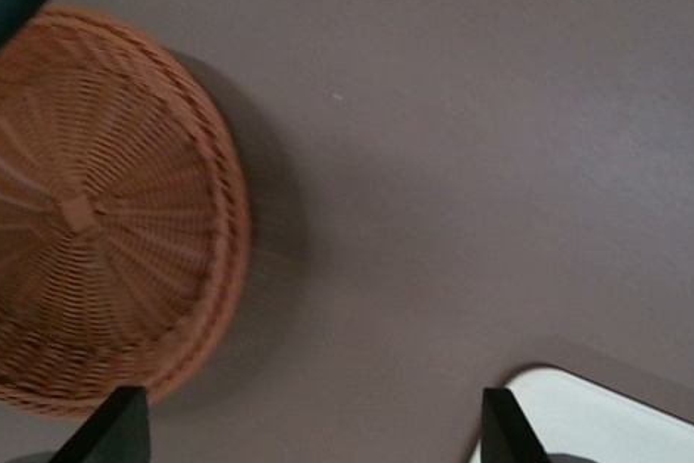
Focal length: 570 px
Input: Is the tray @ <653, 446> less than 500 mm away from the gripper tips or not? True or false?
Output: True.
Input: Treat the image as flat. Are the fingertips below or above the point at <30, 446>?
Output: Above.
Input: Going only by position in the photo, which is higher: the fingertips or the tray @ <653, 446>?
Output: The fingertips.
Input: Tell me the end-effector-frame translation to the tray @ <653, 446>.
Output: 218 mm to the right; 150 mm down; 212 mm forward.
